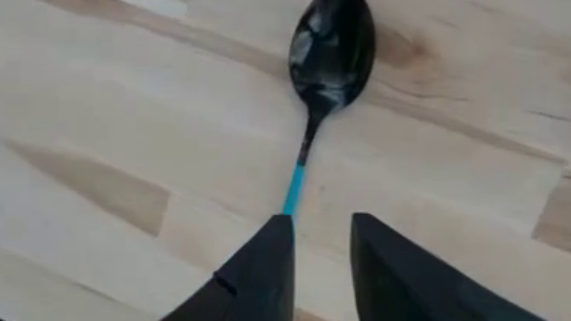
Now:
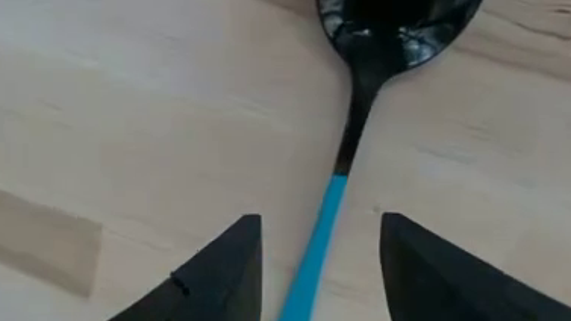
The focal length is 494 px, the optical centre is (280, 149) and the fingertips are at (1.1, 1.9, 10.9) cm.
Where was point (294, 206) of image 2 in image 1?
[274, 182]
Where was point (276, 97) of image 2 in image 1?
[267, 121]
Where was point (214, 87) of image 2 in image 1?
[234, 114]
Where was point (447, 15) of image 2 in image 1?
[350, 82]
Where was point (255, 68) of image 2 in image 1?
[256, 106]
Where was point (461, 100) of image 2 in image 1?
[365, 127]
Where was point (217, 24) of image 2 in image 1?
[237, 82]
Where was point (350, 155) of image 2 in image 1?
[306, 154]
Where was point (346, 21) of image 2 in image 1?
[306, 84]
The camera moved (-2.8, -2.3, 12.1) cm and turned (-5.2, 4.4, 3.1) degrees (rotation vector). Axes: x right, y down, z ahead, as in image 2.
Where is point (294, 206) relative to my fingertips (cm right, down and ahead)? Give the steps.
Same point in image 1: (274, 182)
Lens distortion: small
Corrected for the turn = (274, 182) rotated by (5.2, -4.4, -3.1) degrees = (237, 138)
Shift in y = 138 − 206 = -68 px
Pixels from centre = 138 − 149 = -11 px
Depth = (focal length × move down − pixels from centre × move ahead) / shift = (494 × (-2.3) − (-11) × 12.1) / (-68) = (-1136.2 − (-133.1)) / (-68) = -1003.1 / (-68) = 14.8 cm
Right of the camera = (x − centre x) × depth / focal length = (294 − 280) × 14.8 / 494 = 0.4 cm
Down from the camera = (y − centre y) × depth / focal length = (206 − 149) × 14.8 / 494 = 1.7 cm
Offset = (right, down, depth) − fingertips = (0.4, 1.7, 14.8) − (1.1, 1.9, 10.9) = (-0.7, -0.2, 3.9) cm
Between the fingers? no
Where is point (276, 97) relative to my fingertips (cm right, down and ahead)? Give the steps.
Same point in image 1: (267, 121)
Lens distortion: small
Corrected for the turn = (267, 121) rotated by (5.2, -4.4, -3.1) degrees = (226, 77)
Shift in x = 226 − 276 = -50 px
Pixels from centre = 226 − 280 = -54 px
Depth = (focal length × move right − pixels from centre × move ahead) / shift = (494 × (-2.8) − (-54) × 12.1) / (-50) = (-1383.2 − (-653.4)) / (-50) = -729.8 / (-50) = 14.6 cm
Right of the camera = (x − centre x) × depth / focal length = (276 − 280) × 14.6 / 494 = -0.1 cm
Down from the camera = (y − centre y) × depth / focal length = (97 − 149) × 14.6 / 494 = -1.5 cm
Offset = (right, down, depth) − fingertips = (-0.1, -1.5, 14.6) − (1.1, 1.9, 10.9) = (-1.2, -3.4, 3.7) cm
Between the fingers? no
